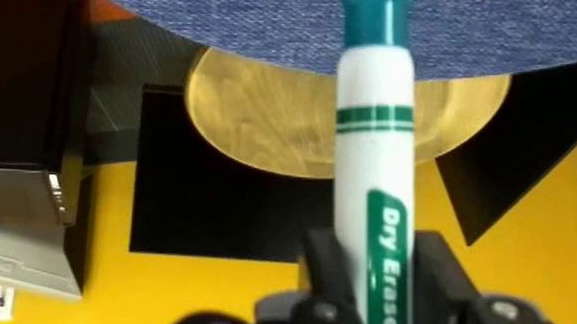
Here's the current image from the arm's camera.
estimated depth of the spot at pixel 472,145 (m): 1.51
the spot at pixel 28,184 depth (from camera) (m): 1.20
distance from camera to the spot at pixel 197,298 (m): 1.63
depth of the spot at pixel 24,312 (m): 1.65
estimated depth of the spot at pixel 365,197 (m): 0.16
